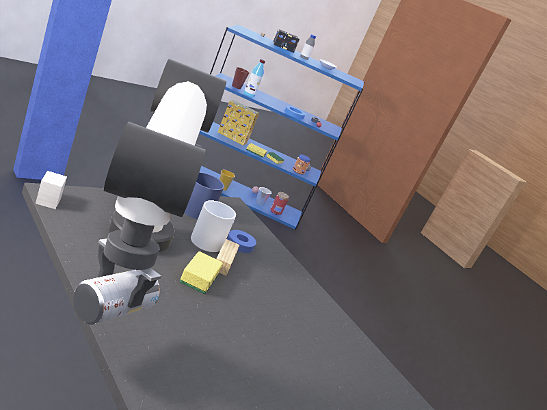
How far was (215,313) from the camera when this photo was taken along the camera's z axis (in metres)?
1.120

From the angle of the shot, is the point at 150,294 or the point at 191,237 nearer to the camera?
the point at 150,294

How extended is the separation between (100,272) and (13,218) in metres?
1.641

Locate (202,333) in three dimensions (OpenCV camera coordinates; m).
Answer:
(-0.131, 0.238, 1.052)

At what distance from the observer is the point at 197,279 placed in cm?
115.0

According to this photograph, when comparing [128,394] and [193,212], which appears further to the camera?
[193,212]

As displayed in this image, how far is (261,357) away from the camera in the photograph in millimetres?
1056

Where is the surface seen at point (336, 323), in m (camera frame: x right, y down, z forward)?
(0.139, 0.263, 1.260)

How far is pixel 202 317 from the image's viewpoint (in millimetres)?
1092

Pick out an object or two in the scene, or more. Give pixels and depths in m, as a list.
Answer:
- mug (212, 226): 1.287 m
- can (110, 297): 0.832 m
- sponge (201, 272): 1.160 m

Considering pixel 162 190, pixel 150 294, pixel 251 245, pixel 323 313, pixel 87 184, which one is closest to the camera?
pixel 162 190

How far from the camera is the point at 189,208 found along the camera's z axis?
1422 millimetres

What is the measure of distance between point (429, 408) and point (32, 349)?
124.1 cm

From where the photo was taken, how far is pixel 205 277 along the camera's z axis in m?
1.153

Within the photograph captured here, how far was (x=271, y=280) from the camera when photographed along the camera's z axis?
1313mm

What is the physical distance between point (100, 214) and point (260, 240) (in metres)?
0.411

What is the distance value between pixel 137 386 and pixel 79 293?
0.173m

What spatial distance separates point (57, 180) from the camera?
47.66 inches
